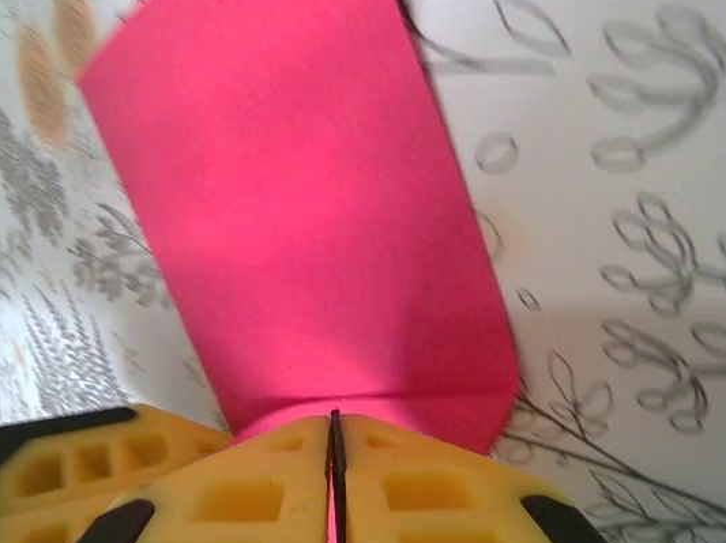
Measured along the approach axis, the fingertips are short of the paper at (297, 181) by 3 cm.
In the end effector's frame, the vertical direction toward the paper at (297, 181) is up.
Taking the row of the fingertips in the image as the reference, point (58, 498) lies below it.
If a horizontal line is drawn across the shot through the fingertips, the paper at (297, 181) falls above it.
